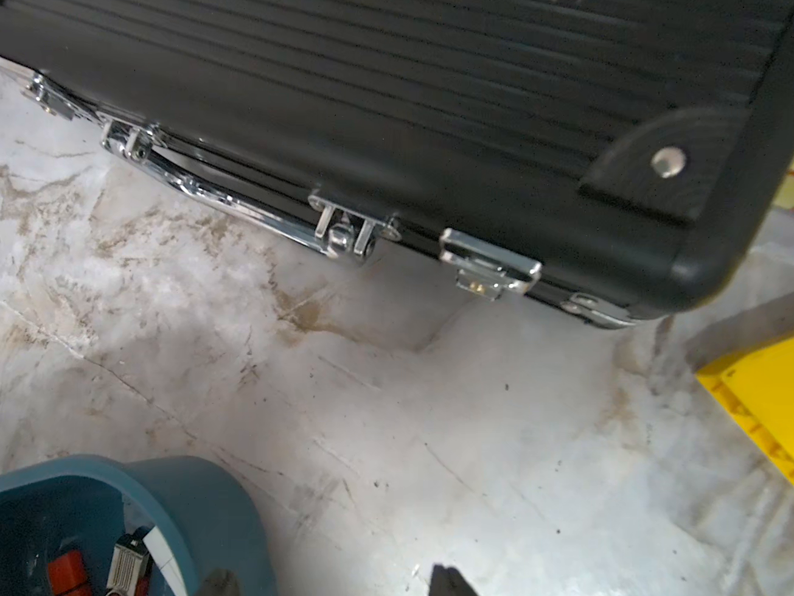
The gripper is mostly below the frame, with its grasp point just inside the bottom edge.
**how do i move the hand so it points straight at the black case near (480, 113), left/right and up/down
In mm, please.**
Right 35 millimeters, then up 93 millimeters.

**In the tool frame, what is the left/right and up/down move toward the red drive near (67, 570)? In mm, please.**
Left 137 millimeters, then down 93 millimeters.

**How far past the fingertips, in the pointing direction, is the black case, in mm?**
56 millimeters.

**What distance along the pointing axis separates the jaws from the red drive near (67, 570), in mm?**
76 millimeters.

